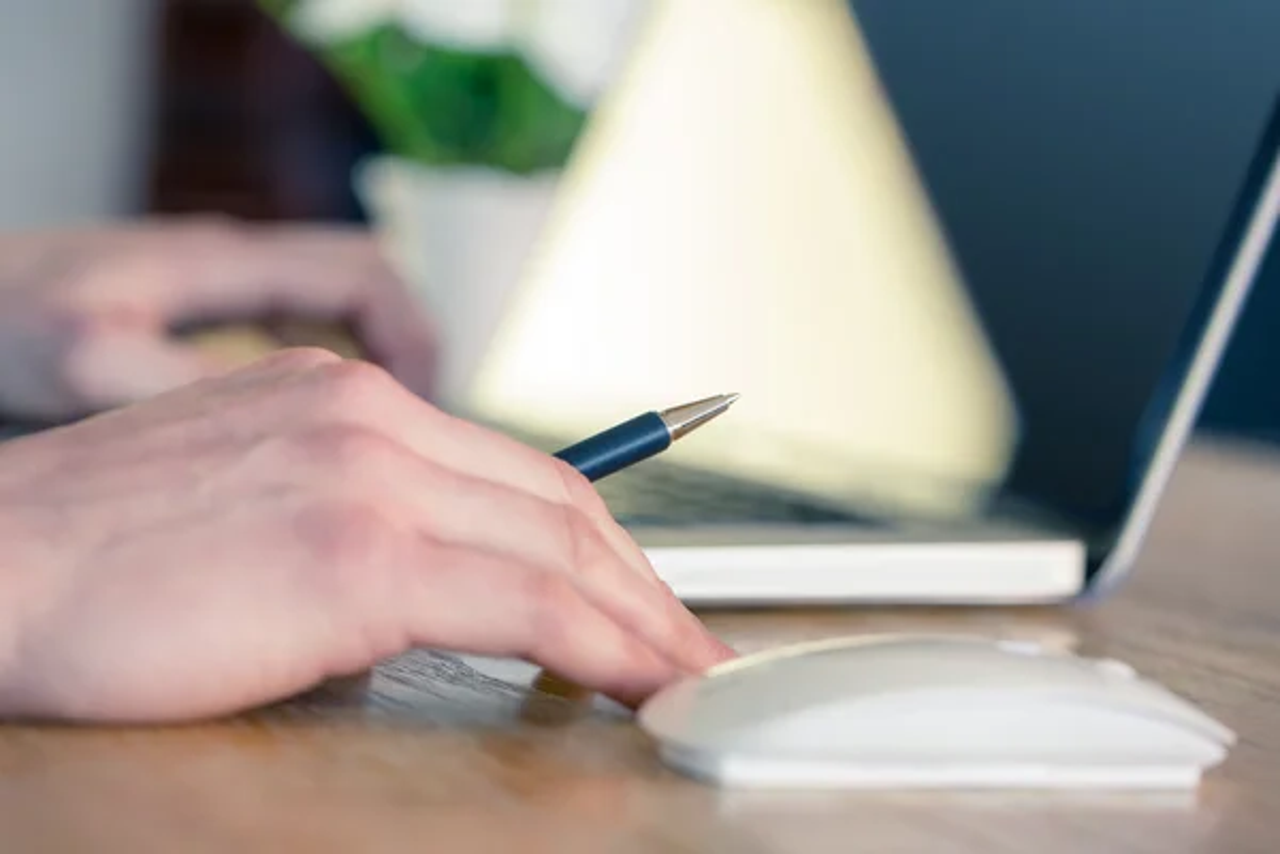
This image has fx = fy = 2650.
The object referred to as the computer mouse at (931, 720) is roughly 4 inches long.
The computer mouse at (931, 720) appears at a camera distance of 18 inches.
